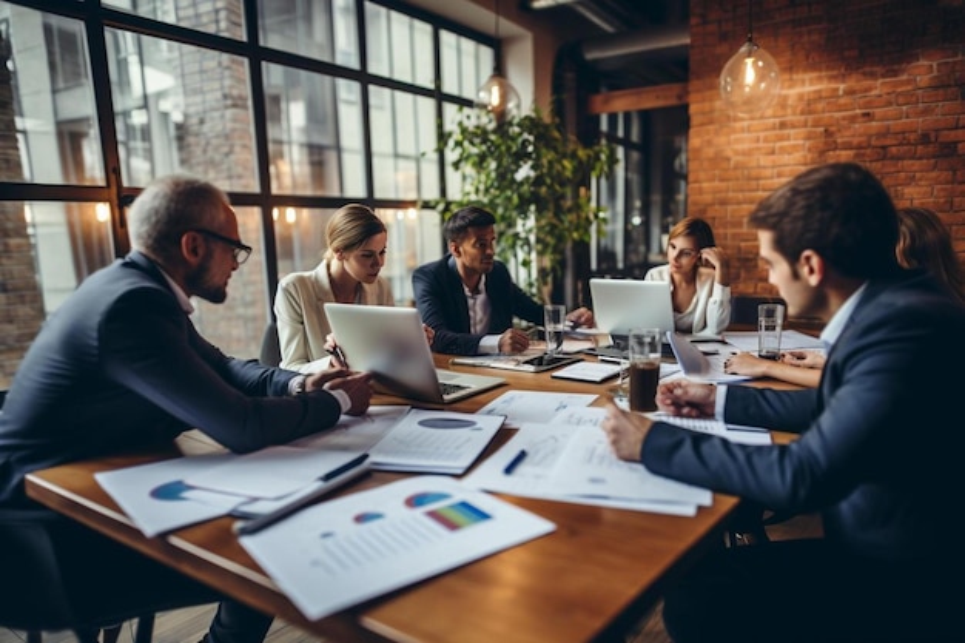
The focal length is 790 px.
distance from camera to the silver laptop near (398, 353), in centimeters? 126.5 centimeters
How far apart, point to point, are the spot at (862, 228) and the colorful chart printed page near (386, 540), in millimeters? 632 millimeters
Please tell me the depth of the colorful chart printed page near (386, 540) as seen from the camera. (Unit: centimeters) 79.1 centimeters
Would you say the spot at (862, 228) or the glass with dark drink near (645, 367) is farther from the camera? The glass with dark drink near (645, 367)
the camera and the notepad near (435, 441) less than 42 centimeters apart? No
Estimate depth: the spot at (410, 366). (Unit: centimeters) 125.5 centimeters
